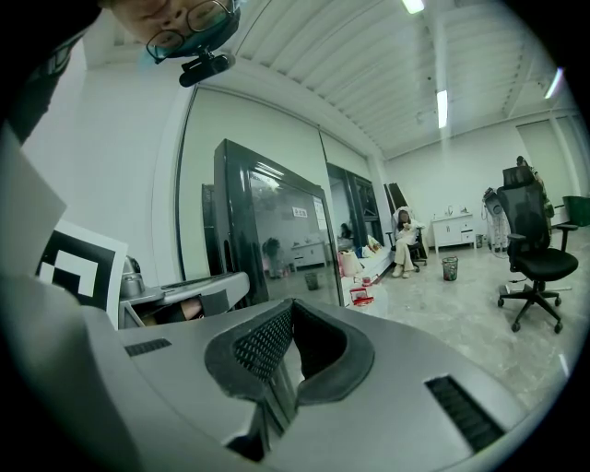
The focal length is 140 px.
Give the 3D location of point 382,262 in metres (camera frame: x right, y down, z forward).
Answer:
(1.473, 0.480, 2.140)

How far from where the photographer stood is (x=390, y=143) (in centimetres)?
287.8

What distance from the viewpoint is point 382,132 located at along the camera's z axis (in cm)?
248.7

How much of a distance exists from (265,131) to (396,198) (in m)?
3.10

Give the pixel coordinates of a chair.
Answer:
(535, 258)

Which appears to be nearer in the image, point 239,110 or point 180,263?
point 180,263

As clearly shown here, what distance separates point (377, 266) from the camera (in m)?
1.97

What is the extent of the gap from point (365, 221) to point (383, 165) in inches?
83.32

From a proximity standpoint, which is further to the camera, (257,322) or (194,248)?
(194,248)

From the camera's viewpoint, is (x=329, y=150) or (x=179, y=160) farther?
(x=329, y=150)

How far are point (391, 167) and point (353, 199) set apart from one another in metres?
2.03

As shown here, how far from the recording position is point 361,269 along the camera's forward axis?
1.60 metres

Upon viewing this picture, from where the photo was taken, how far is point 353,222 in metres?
2.49

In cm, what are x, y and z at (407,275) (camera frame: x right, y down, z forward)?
(183.9, 67.4, 188.0)

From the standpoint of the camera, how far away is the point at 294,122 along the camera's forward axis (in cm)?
165.7

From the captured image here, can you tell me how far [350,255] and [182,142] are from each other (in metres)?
2.00

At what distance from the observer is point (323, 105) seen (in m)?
1.73

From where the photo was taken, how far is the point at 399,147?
114.32 inches
